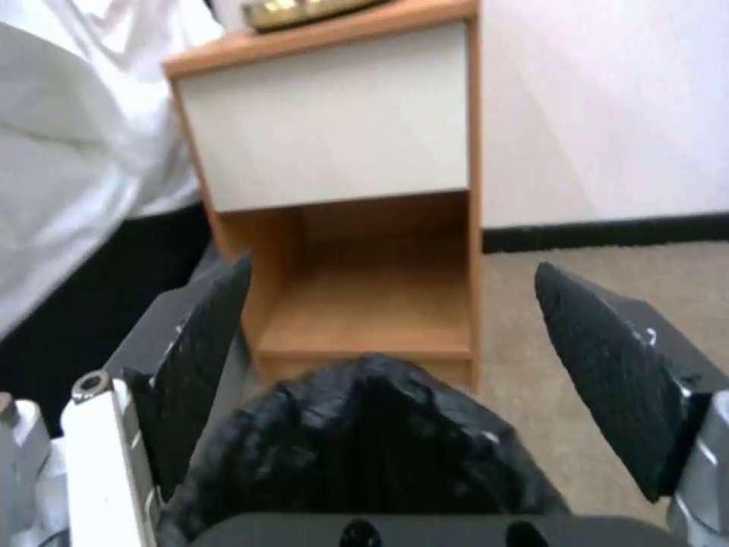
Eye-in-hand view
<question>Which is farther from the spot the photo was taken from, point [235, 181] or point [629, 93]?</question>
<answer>Point [629, 93] is further.</answer>
